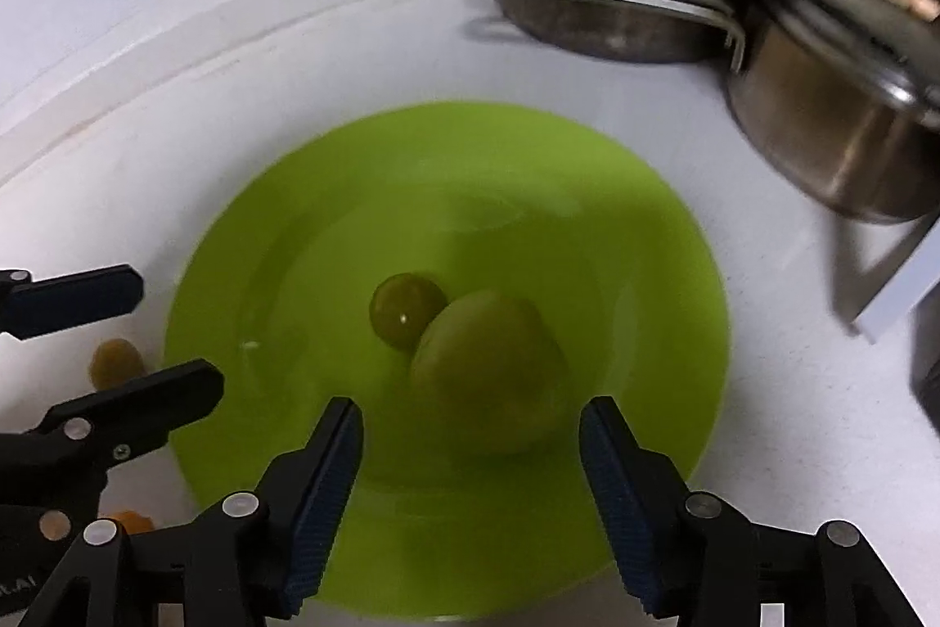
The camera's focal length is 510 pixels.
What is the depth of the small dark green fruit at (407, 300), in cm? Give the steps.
Actual size ≈ 2.9 cm
Opposite edges: (380, 340), (425, 277)
Size in the image = √((425 - 380)² + (340 - 277)²) = 77 px
Depth = focal length · actual size / size in the image = 510 · 2.9 / 77 = 19.2 cm
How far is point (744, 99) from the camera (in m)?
0.231
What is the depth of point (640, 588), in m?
0.068
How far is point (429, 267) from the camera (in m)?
0.208
